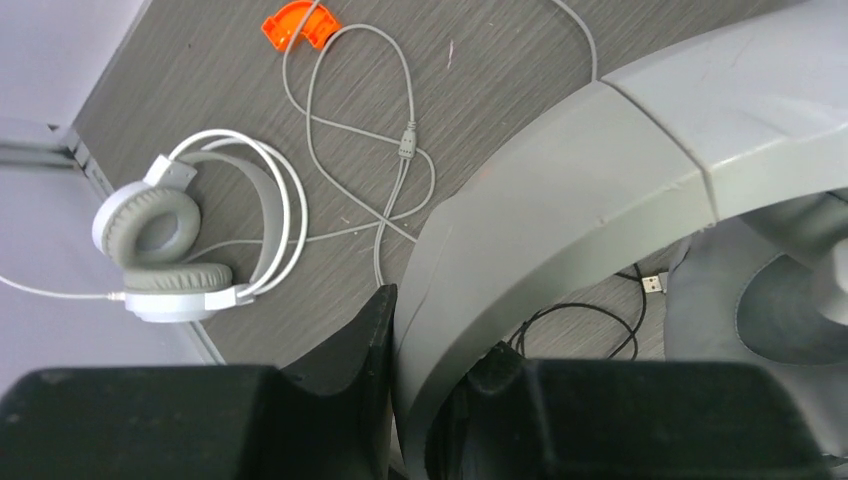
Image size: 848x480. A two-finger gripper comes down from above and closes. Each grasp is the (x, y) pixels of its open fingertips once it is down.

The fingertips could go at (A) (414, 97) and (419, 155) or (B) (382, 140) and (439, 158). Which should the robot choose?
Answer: B

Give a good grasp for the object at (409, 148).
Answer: [[396, 136], [429, 149]]

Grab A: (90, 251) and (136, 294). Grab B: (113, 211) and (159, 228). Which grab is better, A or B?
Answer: B

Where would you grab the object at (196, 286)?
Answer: [[222, 171], [229, 122]]

